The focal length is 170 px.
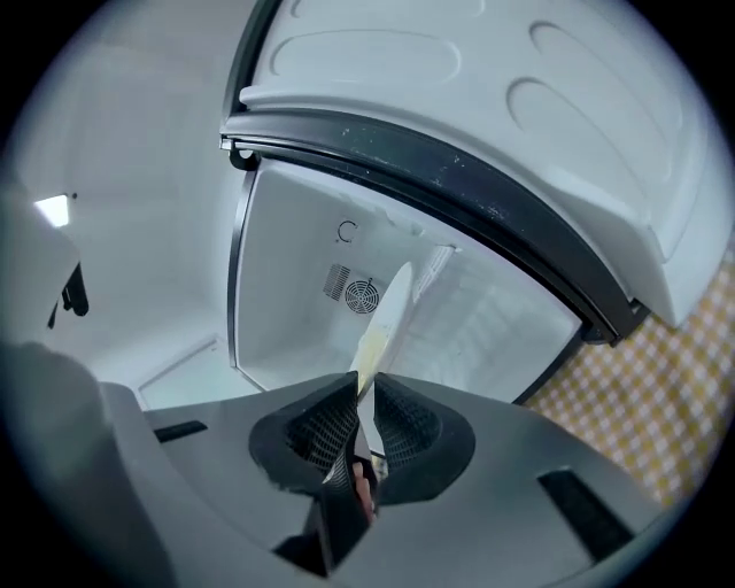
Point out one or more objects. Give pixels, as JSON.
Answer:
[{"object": "plate", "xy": [385, 317]}]

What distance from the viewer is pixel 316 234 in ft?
1.107

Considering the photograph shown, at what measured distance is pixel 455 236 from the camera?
0.139 metres

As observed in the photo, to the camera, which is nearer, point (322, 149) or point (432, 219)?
point (322, 149)

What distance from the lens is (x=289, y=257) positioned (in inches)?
11.72

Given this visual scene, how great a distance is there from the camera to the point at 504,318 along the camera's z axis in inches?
9.88

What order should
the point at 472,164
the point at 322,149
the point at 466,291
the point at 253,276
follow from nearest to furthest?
the point at 472,164 → the point at 322,149 → the point at 253,276 → the point at 466,291

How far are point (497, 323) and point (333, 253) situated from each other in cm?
36.8

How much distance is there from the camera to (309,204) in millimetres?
267

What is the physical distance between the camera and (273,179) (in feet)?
0.591

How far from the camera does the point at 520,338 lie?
199 millimetres

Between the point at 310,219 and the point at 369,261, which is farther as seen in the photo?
the point at 369,261

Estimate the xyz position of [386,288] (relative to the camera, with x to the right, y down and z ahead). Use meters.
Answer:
(0.043, -0.004, 0.383)

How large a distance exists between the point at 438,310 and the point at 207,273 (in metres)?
2.195

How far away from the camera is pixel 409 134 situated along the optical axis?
0.253ft

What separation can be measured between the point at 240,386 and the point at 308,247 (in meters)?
1.621

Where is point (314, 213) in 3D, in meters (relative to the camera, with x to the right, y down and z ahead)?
(-0.095, -0.140, 0.290)

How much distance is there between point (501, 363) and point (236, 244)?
42.3 centimetres
